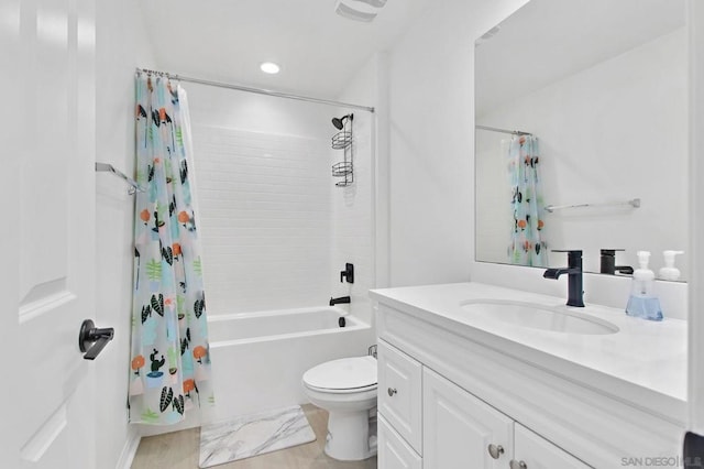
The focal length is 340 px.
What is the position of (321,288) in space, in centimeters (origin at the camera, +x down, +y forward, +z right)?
(53, 329, -29)

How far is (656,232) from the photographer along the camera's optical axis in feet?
3.18

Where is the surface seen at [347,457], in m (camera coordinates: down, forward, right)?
(1.14, 1.73, -0.03)

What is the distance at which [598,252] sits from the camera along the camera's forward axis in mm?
1120

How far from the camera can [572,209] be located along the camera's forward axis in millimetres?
1199

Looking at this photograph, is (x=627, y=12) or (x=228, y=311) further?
(x=228, y=311)

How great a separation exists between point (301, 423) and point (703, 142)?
226 cm

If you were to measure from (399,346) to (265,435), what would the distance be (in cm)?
127

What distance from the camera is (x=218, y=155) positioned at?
2.97 metres

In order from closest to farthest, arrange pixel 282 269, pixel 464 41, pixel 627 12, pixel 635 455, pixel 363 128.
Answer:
pixel 635 455, pixel 627 12, pixel 464 41, pixel 363 128, pixel 282 269

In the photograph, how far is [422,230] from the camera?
2029 millimetres

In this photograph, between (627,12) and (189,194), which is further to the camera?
(189,194)

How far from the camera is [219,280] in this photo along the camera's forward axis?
2.94 meters

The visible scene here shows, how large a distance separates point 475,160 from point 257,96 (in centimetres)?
225

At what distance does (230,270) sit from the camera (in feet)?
9.80

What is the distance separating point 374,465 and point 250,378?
3.10 feet

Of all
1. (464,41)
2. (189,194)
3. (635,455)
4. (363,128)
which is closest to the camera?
(635,455)

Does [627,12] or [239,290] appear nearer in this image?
[627,12]

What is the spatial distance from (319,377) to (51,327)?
54.7 inches

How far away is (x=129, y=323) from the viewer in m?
1.75

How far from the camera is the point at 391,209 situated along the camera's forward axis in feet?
7.95

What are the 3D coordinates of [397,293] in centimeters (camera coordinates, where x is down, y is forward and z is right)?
(23, 131, 18)

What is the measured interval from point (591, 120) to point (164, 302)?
82.1 inches
